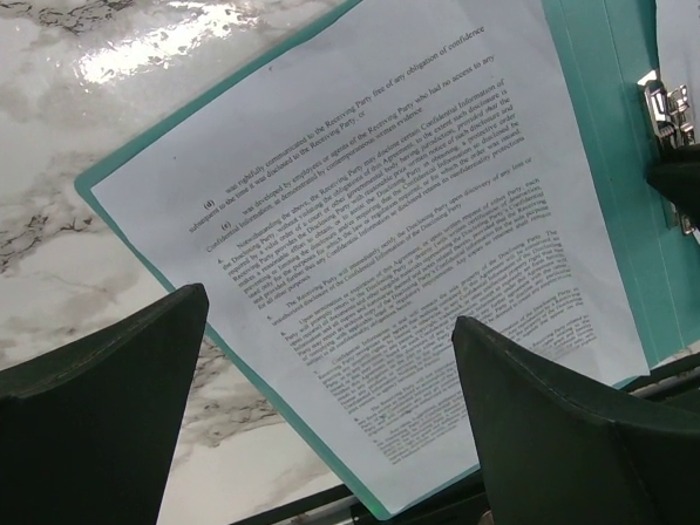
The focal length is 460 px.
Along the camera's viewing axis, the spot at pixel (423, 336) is 27.8cm out.
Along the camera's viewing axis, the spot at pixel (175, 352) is 12.7cm out.
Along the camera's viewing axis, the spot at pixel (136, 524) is 10.4cm out.
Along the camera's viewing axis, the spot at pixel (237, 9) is 19.2cm out.
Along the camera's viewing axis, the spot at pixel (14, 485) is 6.6cm out.
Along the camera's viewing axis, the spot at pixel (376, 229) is 24.3cm out.
